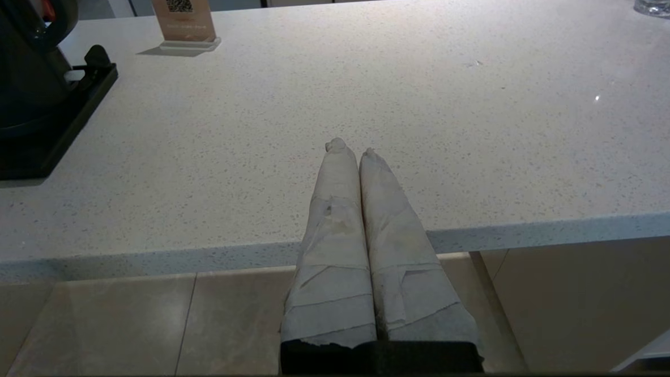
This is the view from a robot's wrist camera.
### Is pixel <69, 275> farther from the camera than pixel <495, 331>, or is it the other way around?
Of pixel <69, 275> and pixel <495, 331>, the camera is farther from pixel <495, 331>.

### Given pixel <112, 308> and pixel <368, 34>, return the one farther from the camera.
Of the two, pixel <112, 308> and pixel <368, 34>, the farther is pixel <112, 308>.

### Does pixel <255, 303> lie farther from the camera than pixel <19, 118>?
Yes

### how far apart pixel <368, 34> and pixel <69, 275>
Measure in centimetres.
The 3D distance between pixel <368, 34> and pixel <69, 275> comes to 53.9 cm.

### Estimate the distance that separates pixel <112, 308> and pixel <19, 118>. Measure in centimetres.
A string stretched from pixel <112, 308> to pixel <19, 118> would measure 105.7 cm.

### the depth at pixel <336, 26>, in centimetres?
The estimated depth of pixel <336, 26> from the camera is 64.9 cm.

